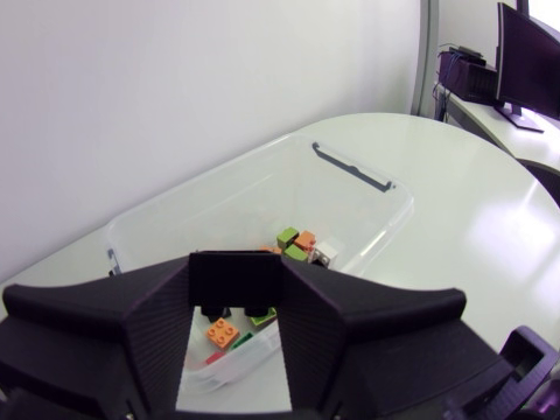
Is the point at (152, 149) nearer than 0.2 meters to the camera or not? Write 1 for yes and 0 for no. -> 0
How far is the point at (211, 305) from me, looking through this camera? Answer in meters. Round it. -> The camera is 0.09 meters from the point at (211, 305).
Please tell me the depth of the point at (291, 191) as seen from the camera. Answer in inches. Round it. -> The depth is 15 inches.
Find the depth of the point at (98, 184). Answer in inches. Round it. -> Around 17 inches.
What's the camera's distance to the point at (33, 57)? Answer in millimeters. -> I'd say 219 millimeters.
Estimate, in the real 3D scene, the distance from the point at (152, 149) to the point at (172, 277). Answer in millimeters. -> It comes to 483 millimeters.
